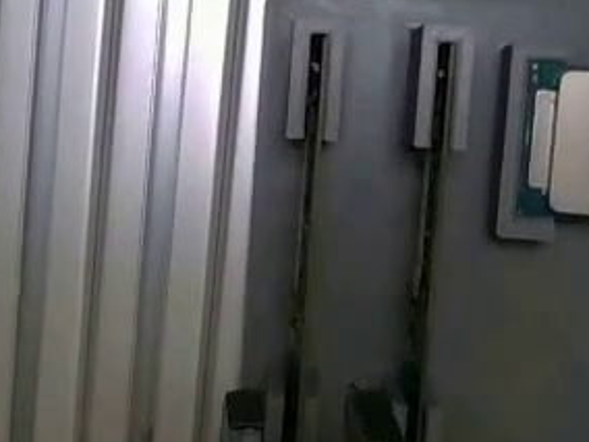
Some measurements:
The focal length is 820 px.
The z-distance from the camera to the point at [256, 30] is 25.7 centimetres.
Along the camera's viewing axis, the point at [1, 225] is 26.3 centimetres out.
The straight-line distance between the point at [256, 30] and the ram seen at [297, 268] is 7.6 centimetres.
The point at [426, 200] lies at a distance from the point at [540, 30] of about 6.3 centimetres.
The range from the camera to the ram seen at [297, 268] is 25.6 centimetres.
